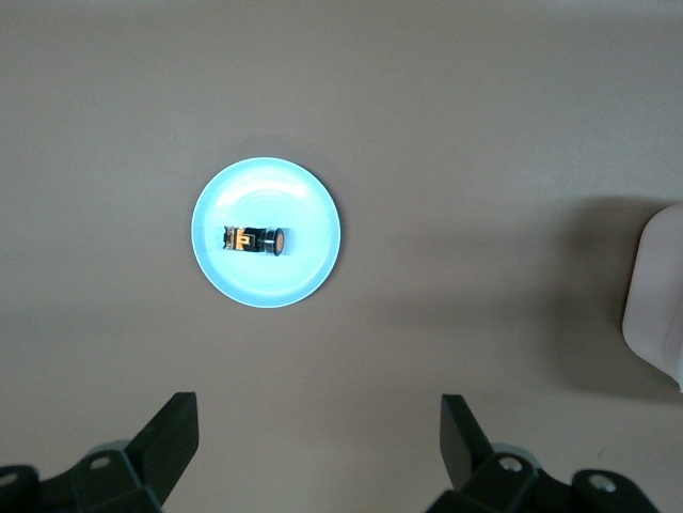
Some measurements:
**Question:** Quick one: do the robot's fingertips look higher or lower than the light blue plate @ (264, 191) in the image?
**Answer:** lower

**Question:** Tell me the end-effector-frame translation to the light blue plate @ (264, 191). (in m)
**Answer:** left by 0.092 metres / up by 0.118 metres / forward by 0.368 metres

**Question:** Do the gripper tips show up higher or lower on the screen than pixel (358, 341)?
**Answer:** lower

